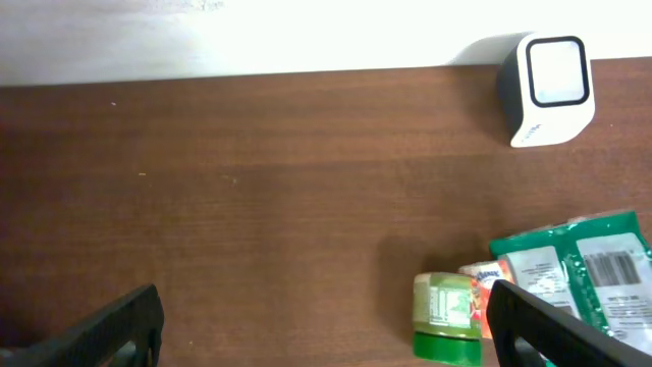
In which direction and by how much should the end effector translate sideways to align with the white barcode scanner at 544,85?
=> right: 10.4 inches
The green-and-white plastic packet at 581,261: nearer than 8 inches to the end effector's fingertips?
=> no
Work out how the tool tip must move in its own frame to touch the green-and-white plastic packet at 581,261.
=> right: 10.7 inches; down: 6.1 inches; forward: 8.1 inches
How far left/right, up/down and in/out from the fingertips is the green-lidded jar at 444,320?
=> right: 4.5 inches; down: 7.3 inches; forward: 6.2 inches
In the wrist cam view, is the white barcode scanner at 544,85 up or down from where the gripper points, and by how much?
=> up: 0.2 inches
